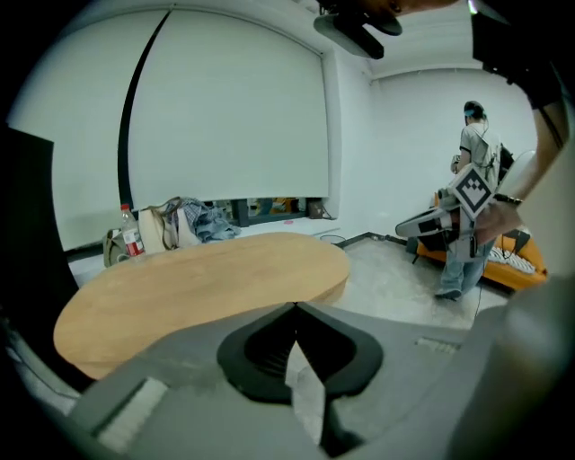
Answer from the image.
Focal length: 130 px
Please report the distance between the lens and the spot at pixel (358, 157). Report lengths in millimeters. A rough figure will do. 1375 mm.
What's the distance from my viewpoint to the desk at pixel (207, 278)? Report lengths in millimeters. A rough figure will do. 321 mm.
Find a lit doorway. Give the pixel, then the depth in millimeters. I can't spot any lit doorway.
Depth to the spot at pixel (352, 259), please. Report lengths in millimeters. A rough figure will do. 1324 mm.
